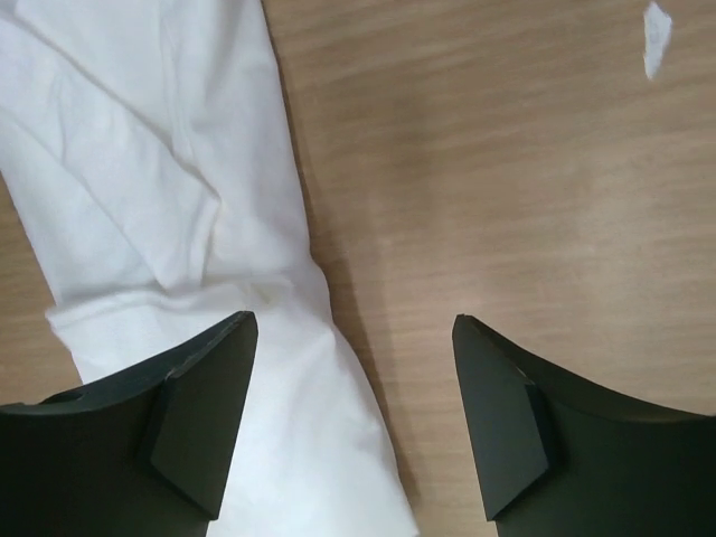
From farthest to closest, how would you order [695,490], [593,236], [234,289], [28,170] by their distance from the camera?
[28,170]
[234,289]
[593,236]
[695,490]

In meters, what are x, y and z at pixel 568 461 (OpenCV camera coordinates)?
(0.032, 0.030, 0.067)

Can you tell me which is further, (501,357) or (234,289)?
(234,289)

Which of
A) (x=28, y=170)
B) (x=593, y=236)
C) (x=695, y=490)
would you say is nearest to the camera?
(x=695, y=490)

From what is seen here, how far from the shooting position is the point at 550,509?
2.95 inches

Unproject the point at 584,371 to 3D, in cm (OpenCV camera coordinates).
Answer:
(12.4, 5.7, 24.0)

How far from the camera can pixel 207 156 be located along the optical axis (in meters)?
0.231

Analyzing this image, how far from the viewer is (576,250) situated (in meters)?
0.220

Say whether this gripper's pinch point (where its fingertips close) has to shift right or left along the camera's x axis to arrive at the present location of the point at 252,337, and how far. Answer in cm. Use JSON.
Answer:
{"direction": "left", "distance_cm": 3.3}

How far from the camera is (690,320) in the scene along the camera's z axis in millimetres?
219

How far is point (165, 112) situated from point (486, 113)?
17.0 cm

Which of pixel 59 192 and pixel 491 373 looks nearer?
pixel 491 373

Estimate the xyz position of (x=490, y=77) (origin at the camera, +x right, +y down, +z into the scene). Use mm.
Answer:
(61, -89, 203)

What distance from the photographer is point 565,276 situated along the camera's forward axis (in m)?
0.226

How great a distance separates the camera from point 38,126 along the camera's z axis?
25.3 centimetres

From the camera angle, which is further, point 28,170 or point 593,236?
point 28,170

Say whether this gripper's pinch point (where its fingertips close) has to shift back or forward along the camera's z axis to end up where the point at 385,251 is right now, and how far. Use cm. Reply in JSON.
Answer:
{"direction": "forward", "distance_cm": 9.3}

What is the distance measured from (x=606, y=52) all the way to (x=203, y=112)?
194 millimetres

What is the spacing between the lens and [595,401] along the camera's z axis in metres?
0.073

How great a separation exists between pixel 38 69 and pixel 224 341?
229 millimetres

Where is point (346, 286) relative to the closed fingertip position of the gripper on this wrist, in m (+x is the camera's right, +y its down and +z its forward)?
(-0.005, -0.007, 0.106)

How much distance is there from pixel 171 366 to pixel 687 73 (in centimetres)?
22.9

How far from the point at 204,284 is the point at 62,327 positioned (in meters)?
0.112

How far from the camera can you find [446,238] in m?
0.233

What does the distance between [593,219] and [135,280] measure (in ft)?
0.854

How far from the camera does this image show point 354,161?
230 mm

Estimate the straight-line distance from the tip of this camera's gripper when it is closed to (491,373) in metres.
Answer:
0.057
